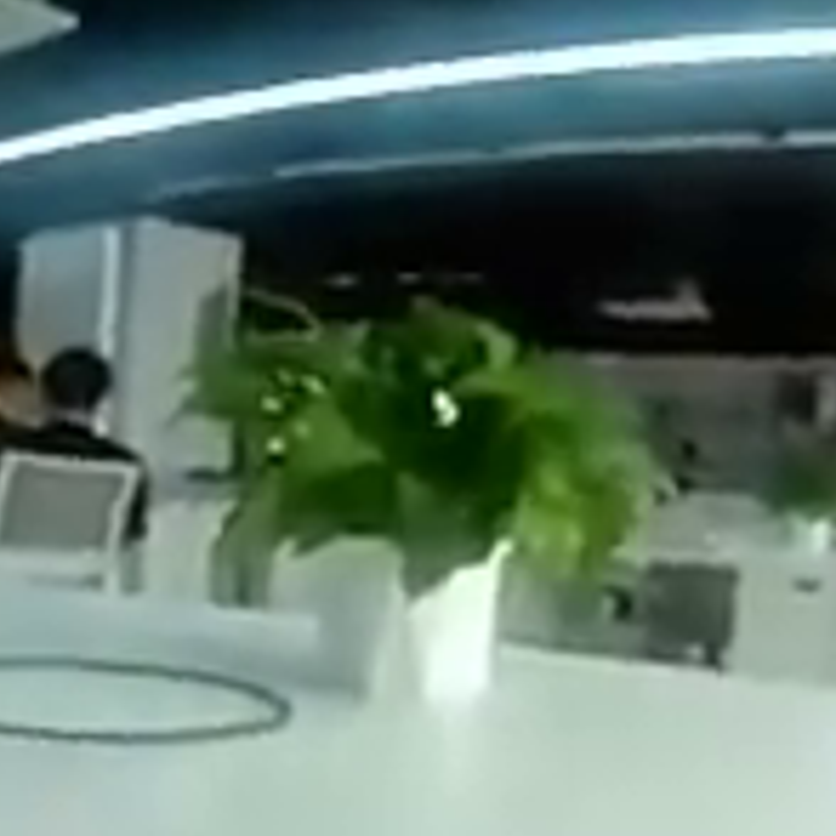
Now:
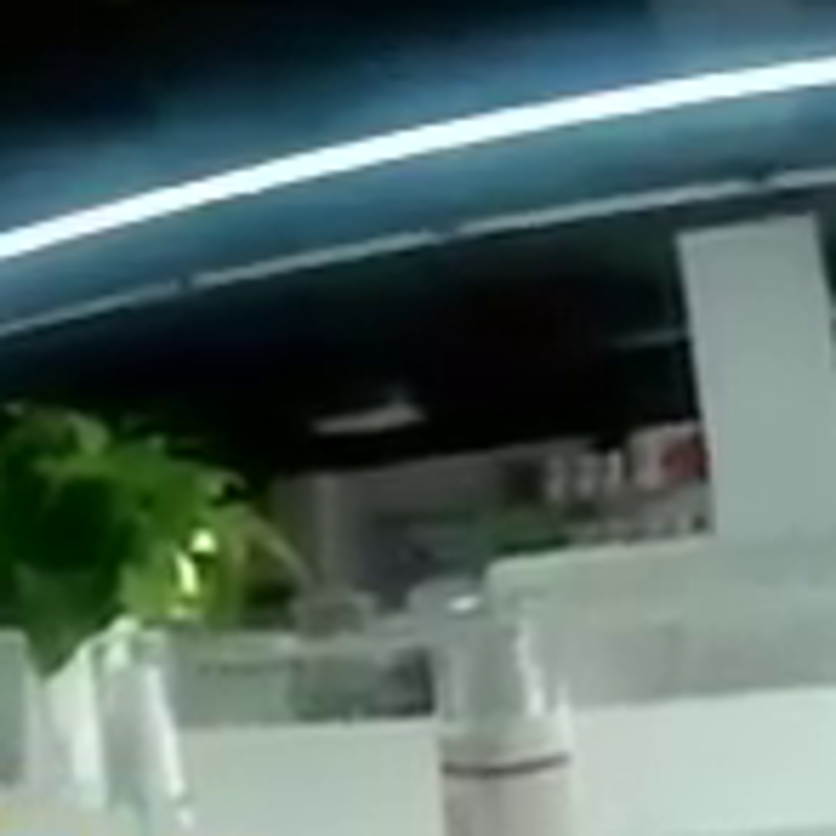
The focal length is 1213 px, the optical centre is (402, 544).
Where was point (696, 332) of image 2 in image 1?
out of view
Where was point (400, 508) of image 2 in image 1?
[671, 400]
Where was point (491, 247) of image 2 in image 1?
[813, 160]
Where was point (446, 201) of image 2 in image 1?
[773, 109]
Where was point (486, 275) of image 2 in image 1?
[803, 188]
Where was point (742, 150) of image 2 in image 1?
out of view
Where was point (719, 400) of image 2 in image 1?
out of view
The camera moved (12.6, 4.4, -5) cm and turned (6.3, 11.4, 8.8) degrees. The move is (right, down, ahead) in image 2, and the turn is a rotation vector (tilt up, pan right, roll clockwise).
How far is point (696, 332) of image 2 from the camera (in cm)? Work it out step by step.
Same point in image 1: out of view, so can't triangulate
Depth ~ 479.3 cm
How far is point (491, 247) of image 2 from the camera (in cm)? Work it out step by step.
Same point in image 1: (813, 160)
Lens distortion: too large to triangulate
Depth ~ 471.0 cm
